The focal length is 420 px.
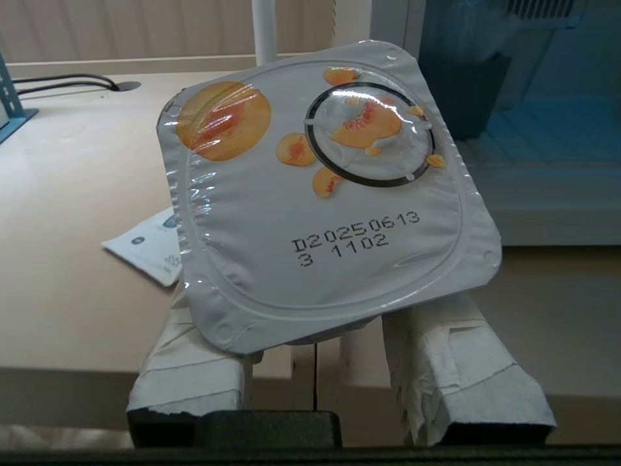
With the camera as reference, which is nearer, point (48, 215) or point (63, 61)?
point (48, 215)

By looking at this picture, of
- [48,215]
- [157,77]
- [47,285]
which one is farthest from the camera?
[157,77]

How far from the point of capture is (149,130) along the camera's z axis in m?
0.60

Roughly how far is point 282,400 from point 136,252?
185 millimetres

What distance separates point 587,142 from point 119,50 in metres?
0.82

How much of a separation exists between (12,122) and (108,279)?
459 mm

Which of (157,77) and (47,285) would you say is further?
(157,77)

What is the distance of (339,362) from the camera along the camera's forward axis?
10.76 inches

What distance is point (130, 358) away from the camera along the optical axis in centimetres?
28.1

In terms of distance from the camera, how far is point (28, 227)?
1.322 feet

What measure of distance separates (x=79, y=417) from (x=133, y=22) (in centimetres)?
74.8

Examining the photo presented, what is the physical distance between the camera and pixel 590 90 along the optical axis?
507 mm

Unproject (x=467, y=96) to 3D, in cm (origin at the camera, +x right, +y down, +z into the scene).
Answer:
(14.3, -12.5, 39.5)

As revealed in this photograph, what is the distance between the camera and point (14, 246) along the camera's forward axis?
0.38 metres

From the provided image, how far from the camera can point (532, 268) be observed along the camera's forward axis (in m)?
0.36

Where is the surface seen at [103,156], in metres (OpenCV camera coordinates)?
(-0.273, -0.100, 0.531)

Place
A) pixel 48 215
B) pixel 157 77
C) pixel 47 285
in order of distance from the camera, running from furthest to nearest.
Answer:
pixel 157 77
pixel 48 215
pixel 47 285

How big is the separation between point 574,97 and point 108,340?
1.826 feet

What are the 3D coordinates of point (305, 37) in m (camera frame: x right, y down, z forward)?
(-0.011, -0.377, 0.809)

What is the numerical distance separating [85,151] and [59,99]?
0.839 feet

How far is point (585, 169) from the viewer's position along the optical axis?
1.256 ft

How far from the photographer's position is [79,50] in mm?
814

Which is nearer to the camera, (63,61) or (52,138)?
(52,138)
